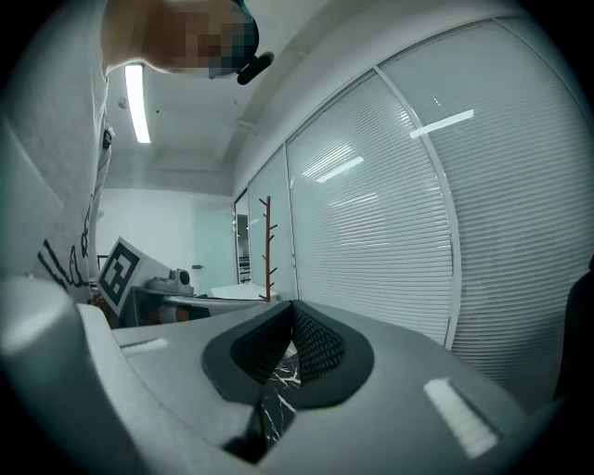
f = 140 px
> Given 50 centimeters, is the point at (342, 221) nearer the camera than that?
No
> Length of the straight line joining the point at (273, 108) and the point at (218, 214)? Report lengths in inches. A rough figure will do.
87 inches
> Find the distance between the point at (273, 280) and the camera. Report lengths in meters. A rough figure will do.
1.56 meters
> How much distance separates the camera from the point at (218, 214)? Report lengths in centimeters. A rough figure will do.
272 centimeters
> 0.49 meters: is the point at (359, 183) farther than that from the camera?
Yes
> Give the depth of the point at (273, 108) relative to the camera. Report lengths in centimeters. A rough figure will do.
157 centimeters
